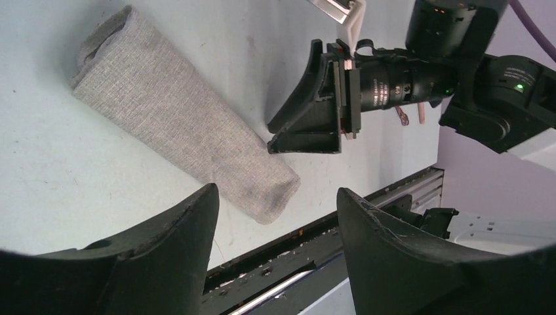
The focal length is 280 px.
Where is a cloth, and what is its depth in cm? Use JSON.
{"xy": [138, 82], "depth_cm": 23.7}
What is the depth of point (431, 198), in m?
0.78
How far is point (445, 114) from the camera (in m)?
0.28
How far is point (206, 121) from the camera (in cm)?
28.7
